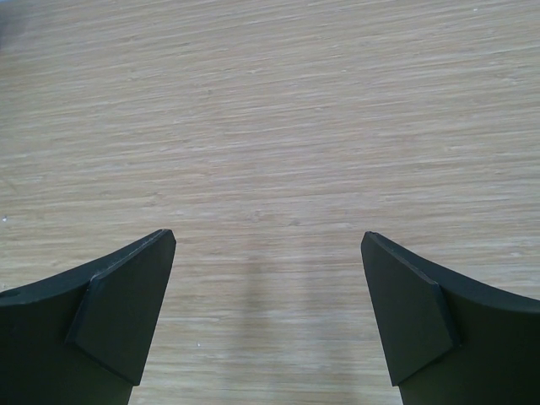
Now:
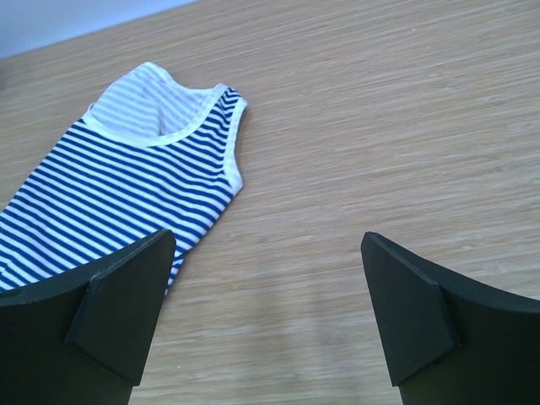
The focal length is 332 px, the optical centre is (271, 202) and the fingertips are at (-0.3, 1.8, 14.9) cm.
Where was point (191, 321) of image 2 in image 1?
[213, 299]
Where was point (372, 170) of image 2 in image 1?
[417, 160]
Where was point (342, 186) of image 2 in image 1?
[383, 174]
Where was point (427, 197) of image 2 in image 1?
[476, 195]
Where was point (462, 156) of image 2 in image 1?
[518, 155]
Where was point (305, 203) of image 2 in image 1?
[343, 188]
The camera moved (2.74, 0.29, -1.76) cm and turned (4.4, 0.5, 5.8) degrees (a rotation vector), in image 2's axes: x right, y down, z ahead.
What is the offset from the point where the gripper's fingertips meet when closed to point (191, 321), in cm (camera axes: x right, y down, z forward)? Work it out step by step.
In image 1: (213, 299)
Lens distortion: small
With the camera's turn undone = (213, 299) rotated by (-4.4, -0.5, -5.8) degrees = (220, 333)
Parallax in x = 220 - 191 = 29 px
Pixels from centre = 220 - 271 = -51 px
Depth = (focal length * move right - pixels from centre * move ahead) / parallax = (332 * 2.74 - (-51) * (-1.76)) / 29 = (909.68 - 89.76) / 29 = 819.92 / 29 = 28.3 cm
Right of the camera: about -6.9 cm
Down from the camera: about 10.3 cm
Offset = (right, down, depth) - fingertips = (-6.9, 10.3, 28.3) - (-0.3, 1.8, 14.9) = (-6.6, 8.5, 13.4) cm
Would closing now pinch that exact spot? no
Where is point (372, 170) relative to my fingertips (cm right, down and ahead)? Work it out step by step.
In image 1: (417, 160)
Lens distortion: small
With the camera's turn undone = (417, 160) rotated by (-4.4, -0.5, -5.8) degrees = (409, 172)
Parallax in x = 409 - 372 = 37 px
Pixels from centre = 409 - 271 = 138 px
Depth = (focal length * move right - pixels from centre * move ahead) / parallax = (332 * 2.74 - 138 * (-1.76)) / 37 = (909.68 - (-242.88)) / 37 = 1152.56 / 37 = 31.2 cm
Right of the camera = (x - centre x) * depth / focal length = (372 - 271) * 31.2 / 332 = 9.5 cm
Down from the camera = (y - centre y) * depth / focal length = (170 - 202) * 31.2 / 332 = -3.0 cm
Offset = (right, down, depth) - fingertips = (9.5, -3.0, 31.2) - (-0.3, 1.8, 14.9) = (9.8, -4.8, 16.3) cm
Would closing now pinch that exact spot? no
